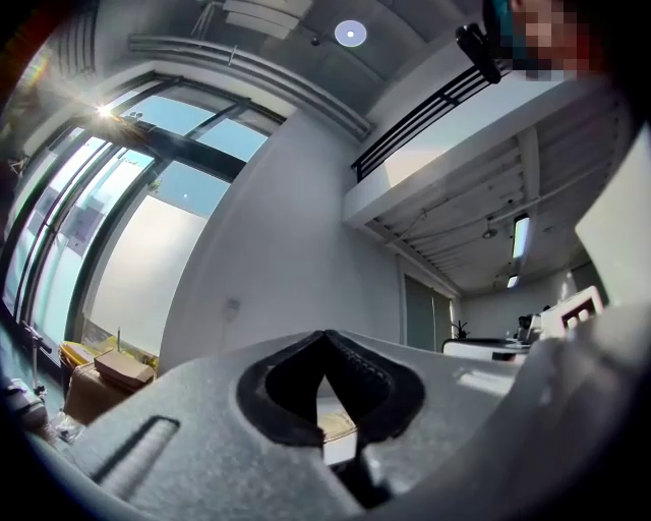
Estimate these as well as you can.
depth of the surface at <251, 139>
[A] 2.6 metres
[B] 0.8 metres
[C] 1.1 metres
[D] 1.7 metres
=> [D] 1.7 metres
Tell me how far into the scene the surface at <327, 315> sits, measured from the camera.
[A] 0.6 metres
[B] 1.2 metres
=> [B] 1.2 metres
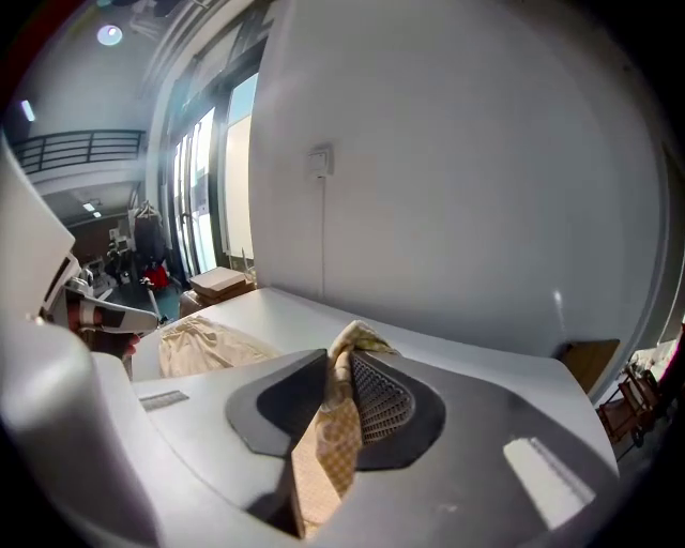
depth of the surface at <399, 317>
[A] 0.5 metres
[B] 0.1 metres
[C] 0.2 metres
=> [A] 0.5 metres
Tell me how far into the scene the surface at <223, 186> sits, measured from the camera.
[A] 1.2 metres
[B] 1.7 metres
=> [A] 1.2 metres
